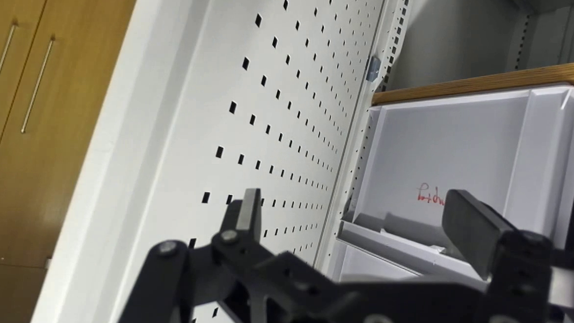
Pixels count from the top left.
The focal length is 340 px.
camera depth of pixel 42,83: 91.0 inches.
camera depth of pixel 51,203: 93.5 inches.
camera depth of pixel 65,20: 92.9 inches.
camera depth of pixel 473,60: 40.8 inches.
camera depth of pixel 543,53: 43.5 inches.
camera depth of pixel 549,174: 17.5 inches.
depth reading for pixel 84,190: 7.5 inches.
pixel 543,53 distance from pixel 65,20: 109.6 inches.
